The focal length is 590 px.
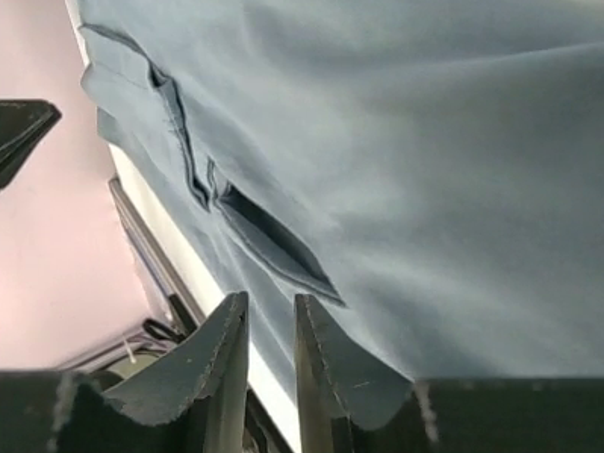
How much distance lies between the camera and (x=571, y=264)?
0.14 metres

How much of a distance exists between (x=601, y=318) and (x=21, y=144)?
0.40 meters

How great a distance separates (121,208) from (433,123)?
0.60 m

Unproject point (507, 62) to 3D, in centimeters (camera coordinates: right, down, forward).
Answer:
(4.4, -3.5, 12.4)

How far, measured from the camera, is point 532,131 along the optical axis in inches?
5.07

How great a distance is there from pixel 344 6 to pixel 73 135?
0.59 m

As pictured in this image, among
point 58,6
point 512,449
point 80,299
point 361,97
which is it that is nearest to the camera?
point 512,449

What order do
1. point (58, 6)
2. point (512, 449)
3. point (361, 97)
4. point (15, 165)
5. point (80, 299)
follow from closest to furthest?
point (512, 449)
point (361, 97)
point (15, 165)
point (58, 6)
point (80, 299)

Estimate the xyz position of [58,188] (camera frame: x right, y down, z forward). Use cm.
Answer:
(-31.3, -4.8, 70.9)

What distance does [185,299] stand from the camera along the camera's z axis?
1.898ft

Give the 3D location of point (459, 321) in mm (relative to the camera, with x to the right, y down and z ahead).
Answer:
(48, 29, 181)

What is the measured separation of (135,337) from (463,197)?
2.760ft

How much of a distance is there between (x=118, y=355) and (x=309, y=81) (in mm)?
794

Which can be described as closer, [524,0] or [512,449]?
[512,449]

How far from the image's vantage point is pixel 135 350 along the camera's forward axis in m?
0.89

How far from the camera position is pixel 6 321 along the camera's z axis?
78.7cm

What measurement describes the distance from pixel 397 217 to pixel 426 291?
2.7cm

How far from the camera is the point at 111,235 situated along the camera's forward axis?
31.52 inches

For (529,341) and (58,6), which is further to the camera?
(58,6)

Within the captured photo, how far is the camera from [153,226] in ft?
1.93

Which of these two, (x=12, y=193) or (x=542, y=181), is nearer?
(x=542, y=181)

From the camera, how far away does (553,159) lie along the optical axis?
0.13 meters

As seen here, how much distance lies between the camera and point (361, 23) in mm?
161
